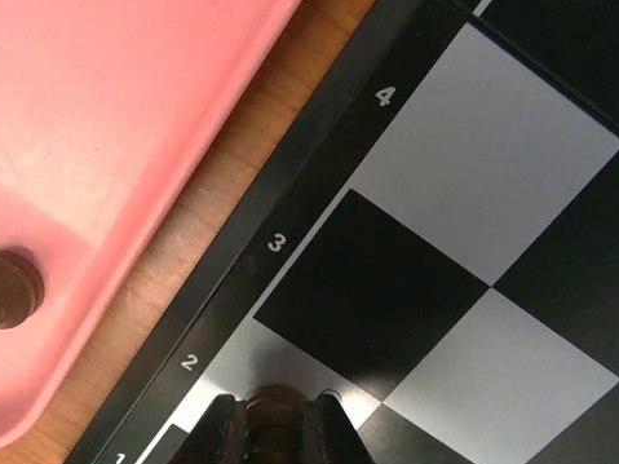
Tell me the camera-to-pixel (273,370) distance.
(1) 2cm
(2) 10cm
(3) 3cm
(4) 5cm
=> 2
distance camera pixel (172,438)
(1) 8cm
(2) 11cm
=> 2
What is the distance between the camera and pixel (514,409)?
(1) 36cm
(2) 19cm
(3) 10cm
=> 3
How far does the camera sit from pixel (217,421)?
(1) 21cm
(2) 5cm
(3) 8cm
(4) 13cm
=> 3
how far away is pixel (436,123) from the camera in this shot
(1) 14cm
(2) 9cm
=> 2
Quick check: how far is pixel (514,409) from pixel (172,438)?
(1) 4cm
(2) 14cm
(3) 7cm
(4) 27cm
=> 3
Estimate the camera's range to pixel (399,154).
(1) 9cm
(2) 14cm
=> 1
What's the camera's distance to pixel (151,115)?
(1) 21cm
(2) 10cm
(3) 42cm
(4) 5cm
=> 2
